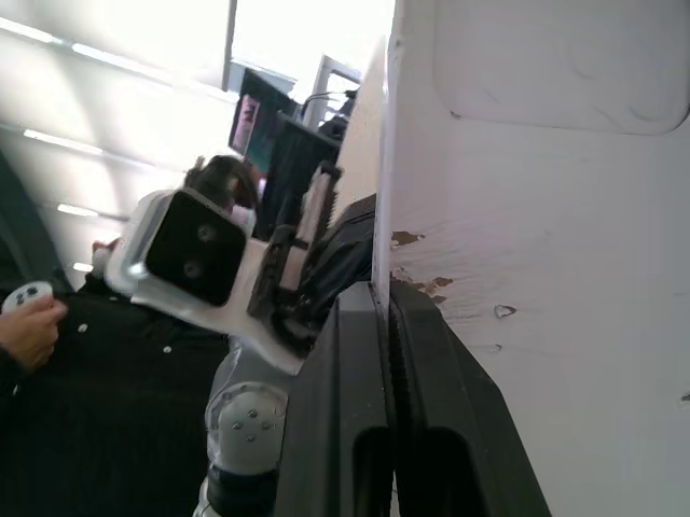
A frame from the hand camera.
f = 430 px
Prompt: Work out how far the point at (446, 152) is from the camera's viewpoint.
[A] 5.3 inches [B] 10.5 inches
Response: [A]

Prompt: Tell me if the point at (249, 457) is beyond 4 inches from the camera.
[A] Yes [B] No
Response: [A]

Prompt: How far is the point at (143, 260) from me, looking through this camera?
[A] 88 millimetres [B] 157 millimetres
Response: [B]

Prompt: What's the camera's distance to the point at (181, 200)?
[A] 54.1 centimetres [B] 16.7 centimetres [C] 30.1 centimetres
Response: [B]

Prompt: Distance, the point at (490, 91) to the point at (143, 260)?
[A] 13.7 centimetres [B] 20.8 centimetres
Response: [A]

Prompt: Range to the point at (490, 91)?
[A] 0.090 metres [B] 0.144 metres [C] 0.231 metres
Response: [B]

